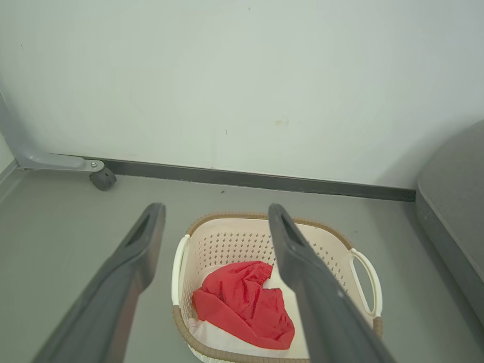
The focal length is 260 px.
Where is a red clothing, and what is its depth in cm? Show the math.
Pixel: (240, 307)
Endpoints: (225, 265), (254, 344)
Apparent size = √((254 − 225)² + (344 − 265)²) = 84 px
Real size ≈ 15.0 cm
Depth = focal length × real size ÷ apparent size = 260 × 15.0 ÷ 84 = 46.4 cm
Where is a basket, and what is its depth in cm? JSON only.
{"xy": [226, 239], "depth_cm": 49.9}
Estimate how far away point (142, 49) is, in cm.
50.2
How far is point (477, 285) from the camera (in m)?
0.474
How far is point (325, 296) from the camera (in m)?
0.075
